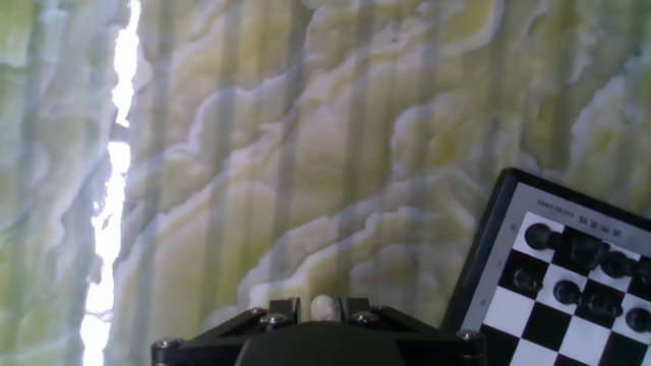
camera to the surface at 146,198 distance pls
Use cm. Digits only.
28.1

what is distance of the surface at 188,194 to the camera
Use cm. Digits only.
28.0

Say the depth of the surface at 83,149. Use cm. Digits only.
28.2

From the camera, how far is the surface at 300,186, in cm? Digits only.
27.8

Report the depth value at the surface at 44,75. Use cm. Digits only.
28.3

